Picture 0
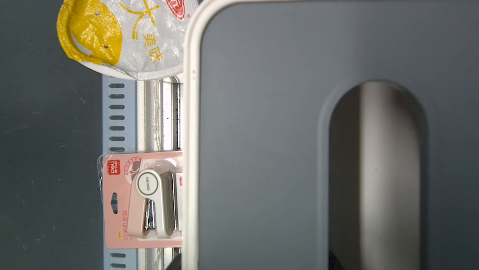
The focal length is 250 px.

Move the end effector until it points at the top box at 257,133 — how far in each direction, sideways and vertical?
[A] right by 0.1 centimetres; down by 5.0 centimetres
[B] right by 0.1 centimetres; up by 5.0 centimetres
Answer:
B
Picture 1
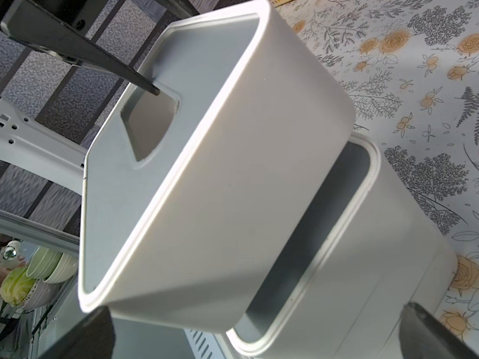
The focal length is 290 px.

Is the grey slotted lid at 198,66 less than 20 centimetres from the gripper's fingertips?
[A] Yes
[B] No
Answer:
A
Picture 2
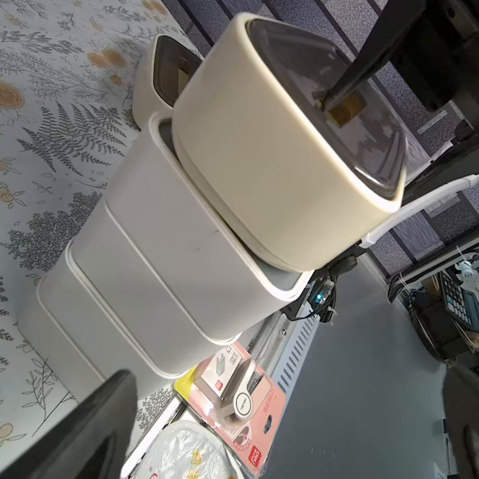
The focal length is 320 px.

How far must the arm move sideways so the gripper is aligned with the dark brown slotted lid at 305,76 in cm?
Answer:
right by 0.9 centimetres
